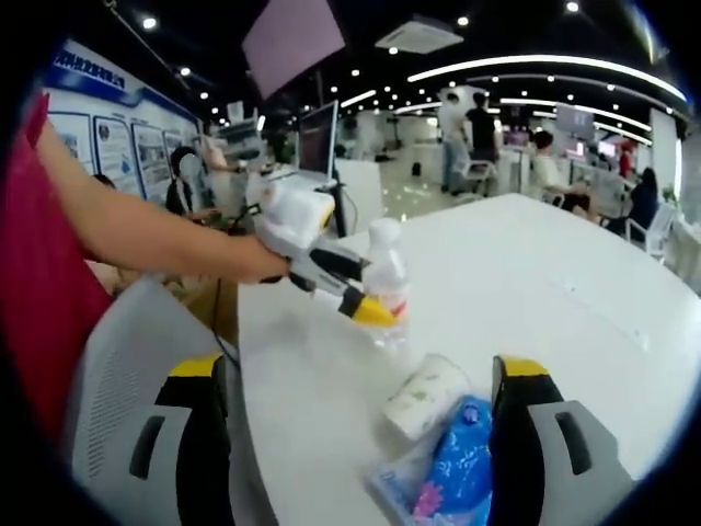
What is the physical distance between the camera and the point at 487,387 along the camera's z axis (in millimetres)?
220

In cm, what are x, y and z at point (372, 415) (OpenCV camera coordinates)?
(2.0, 17.9, 21.9)

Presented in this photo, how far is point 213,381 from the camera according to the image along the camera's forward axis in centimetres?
7.2

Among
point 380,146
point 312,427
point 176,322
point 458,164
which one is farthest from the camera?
point 380,146

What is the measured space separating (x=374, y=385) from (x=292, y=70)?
0.833 m

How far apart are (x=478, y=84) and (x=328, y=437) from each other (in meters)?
5.792

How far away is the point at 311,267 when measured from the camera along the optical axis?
25.4 centimetres

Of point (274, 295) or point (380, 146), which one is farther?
point (380, 146)

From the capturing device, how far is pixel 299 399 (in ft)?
0.806

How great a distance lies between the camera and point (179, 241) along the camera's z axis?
0.607 feet

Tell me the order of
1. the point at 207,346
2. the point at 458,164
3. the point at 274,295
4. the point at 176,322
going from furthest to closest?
the point at 458,164, the point at 274,295, the point at 207,346, the point at 176,322

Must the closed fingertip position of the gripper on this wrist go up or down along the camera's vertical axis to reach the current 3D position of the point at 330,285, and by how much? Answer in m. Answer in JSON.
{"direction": "up", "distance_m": 0.026}

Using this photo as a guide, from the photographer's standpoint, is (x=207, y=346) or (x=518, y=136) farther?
(x=518, y=136)

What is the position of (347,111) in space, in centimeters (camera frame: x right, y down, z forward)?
(-16.8, -329.2, 446.7)

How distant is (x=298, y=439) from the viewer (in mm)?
196

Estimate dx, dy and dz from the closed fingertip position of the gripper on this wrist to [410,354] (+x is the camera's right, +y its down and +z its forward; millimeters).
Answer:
(63, 76, 164)

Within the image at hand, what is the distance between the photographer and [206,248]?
211 mm

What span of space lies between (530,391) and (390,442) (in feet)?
0.657

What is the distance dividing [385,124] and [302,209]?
17.295 ft

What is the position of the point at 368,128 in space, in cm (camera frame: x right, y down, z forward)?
(29.7, -289.4, 462.7)

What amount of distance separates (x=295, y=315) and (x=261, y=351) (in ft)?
0.307

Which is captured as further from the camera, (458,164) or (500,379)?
(458,164)

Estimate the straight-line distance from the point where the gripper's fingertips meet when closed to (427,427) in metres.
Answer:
0.122

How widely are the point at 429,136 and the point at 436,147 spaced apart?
57.1 cm

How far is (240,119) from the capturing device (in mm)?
3616

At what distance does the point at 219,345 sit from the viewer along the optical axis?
29.4cm

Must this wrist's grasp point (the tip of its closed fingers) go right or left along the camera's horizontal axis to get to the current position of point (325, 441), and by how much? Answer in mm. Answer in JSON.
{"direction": "left", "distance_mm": 43}
